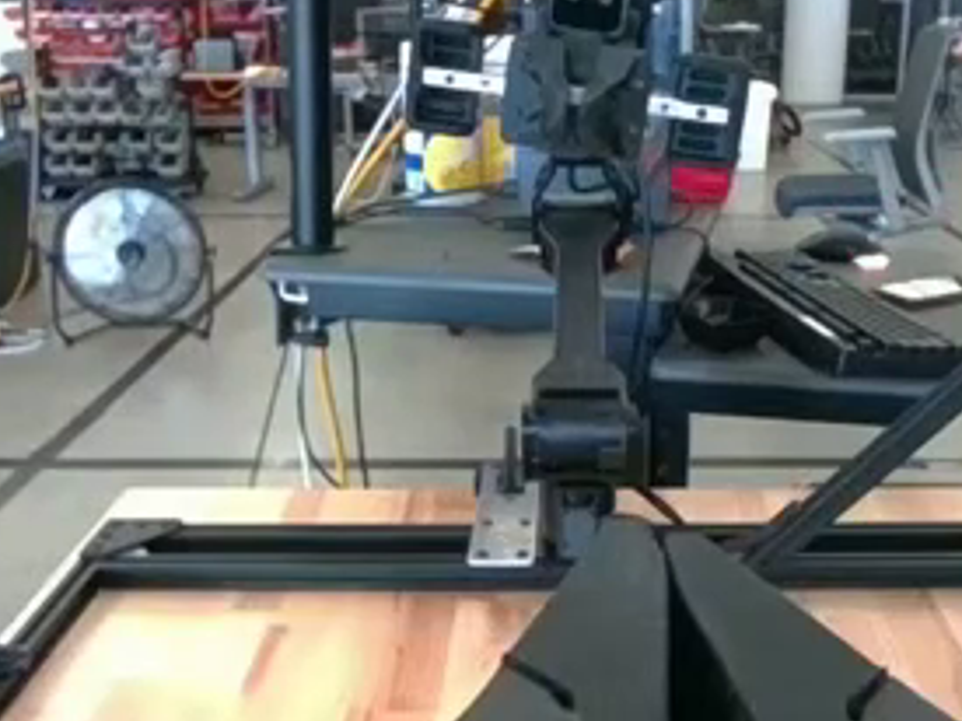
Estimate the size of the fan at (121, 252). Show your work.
Real size ≈ 34.4 cm
Edges: (54, 252), (208, 252)
Size in pixels = 208 - 54 = 154 px
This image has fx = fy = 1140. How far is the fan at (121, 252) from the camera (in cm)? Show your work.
Depth = focal length * real size / size in pixels = 1140 * 34.4 / 154 = 254.6 cm
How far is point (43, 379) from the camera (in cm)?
305.4
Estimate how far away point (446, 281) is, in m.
0.959
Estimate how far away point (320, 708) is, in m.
0.673
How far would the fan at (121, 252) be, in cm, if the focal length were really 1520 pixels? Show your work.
Depth = focal length * real size / size in pixels = 1520 * 34.4 / 154 = 339.5 cm
